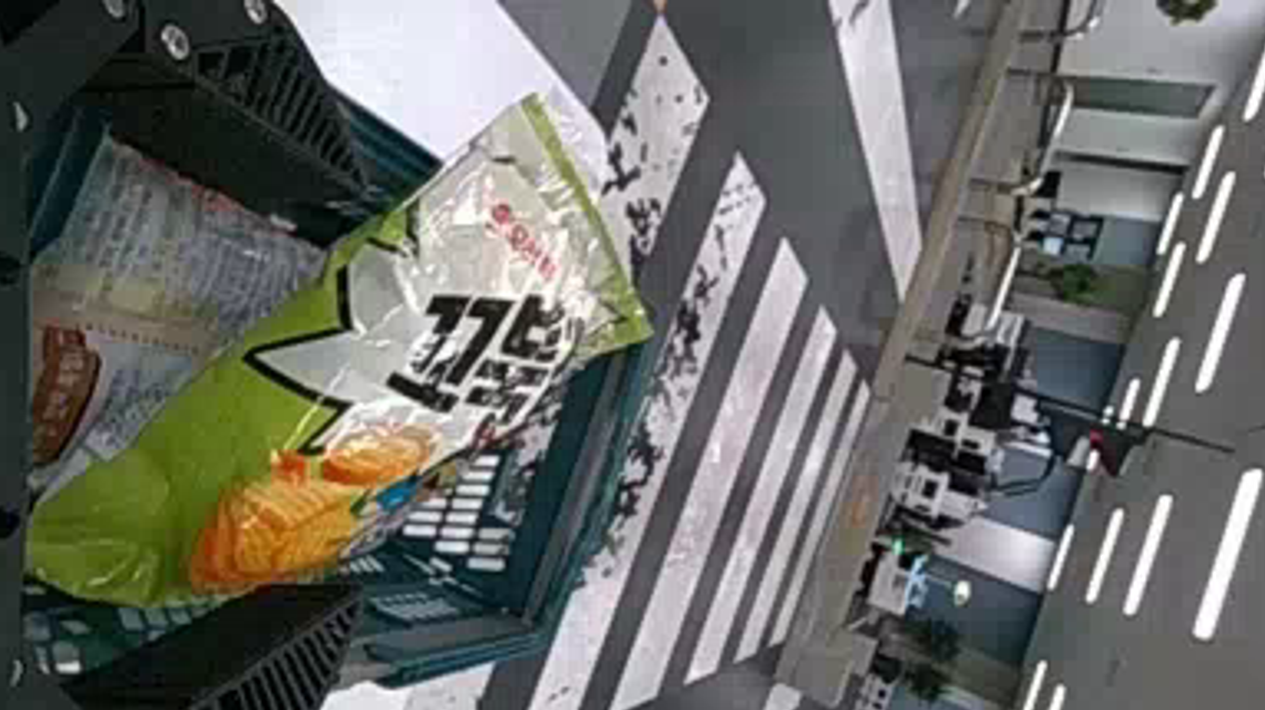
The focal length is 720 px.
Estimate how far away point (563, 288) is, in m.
0.281
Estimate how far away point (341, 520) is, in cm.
27.6
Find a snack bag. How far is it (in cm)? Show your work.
Location: (397, 371)
Endpoints: (105, 599), (594, 210)
Apparent size = √((594 - 105)² + (599 - 210)²) = 625 px
Actual size ≈ 21.9 cm
Distance = focal length · actual size / apparent size = 720 · 21.9 / 625 = 25.2 cm
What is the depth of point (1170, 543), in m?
6.472
